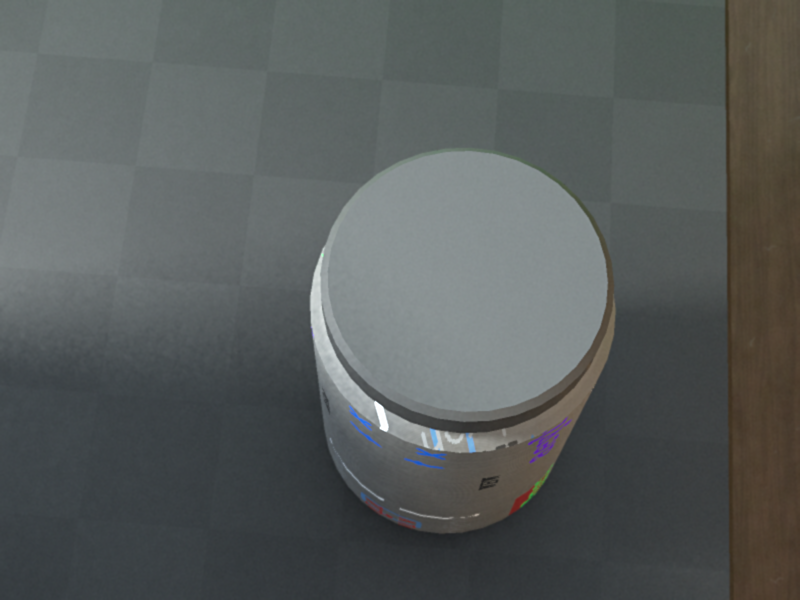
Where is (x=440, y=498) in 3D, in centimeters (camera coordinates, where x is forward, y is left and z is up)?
(40.7, -1.2, -5.9)

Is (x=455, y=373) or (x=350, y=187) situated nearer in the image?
(x=455, y=373)

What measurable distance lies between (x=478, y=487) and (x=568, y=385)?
6.4 centimetres

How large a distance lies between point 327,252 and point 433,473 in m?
0.07

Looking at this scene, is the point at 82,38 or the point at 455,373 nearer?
the point at 455,373

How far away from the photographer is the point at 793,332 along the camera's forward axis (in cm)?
114.3

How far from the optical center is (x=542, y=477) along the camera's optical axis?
43.6 centimetres

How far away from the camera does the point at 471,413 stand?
1.108 ft

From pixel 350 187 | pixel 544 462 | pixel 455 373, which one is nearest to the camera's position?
pixel 455 373

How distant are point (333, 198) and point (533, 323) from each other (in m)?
0.17

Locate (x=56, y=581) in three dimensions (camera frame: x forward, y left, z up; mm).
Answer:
(454, 114, -94)

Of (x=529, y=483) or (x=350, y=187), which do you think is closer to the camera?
(x=529, y=483)

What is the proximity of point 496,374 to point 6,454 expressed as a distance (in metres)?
0.21

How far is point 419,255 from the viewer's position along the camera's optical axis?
0.35 meters

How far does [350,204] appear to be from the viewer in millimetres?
357

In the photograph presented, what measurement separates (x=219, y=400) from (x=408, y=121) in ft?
0.42

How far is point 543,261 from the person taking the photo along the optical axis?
0.35m

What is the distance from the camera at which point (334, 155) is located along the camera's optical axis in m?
0.51

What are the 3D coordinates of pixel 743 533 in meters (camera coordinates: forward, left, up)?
(1.082, -0.272, -0.185)

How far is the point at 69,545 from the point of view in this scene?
458 millimetres

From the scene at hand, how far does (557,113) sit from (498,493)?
172 millimetres

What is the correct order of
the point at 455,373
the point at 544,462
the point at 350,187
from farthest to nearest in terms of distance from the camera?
the point at 350,187 → the point at 544,462 → the point at 455,373

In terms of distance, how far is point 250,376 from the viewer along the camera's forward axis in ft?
1.57
